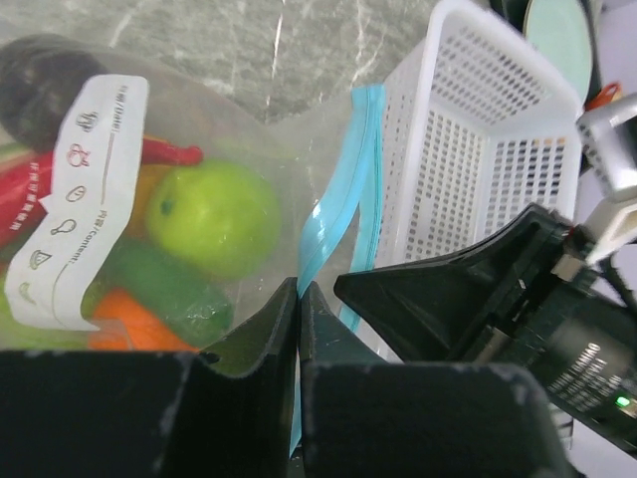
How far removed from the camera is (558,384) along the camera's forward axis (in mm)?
165

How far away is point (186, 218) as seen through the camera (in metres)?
0.230

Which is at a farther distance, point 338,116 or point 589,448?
point 589,448

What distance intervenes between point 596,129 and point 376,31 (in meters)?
0.319

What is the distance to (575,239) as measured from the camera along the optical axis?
0.162 metres

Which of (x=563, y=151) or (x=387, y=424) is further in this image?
(x=563, y=151)

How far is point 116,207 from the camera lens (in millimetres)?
191

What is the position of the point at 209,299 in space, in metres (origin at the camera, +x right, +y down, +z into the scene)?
(-0.066, 0.035, 0.238)

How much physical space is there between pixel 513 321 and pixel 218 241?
0.539ft

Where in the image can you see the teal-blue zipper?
[343, 169]

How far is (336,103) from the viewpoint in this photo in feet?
1.274

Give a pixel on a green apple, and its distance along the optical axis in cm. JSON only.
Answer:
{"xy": [212, 216], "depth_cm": 23.6}

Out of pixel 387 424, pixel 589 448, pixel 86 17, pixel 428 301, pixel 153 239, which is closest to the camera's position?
pixel 387 424

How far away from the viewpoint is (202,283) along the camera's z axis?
235 mm

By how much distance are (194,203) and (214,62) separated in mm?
157

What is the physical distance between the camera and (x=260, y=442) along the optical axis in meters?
0.061

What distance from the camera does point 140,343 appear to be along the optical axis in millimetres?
215

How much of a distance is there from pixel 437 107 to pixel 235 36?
0.245m

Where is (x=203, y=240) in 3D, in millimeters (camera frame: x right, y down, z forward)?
(-68, -1, 232)
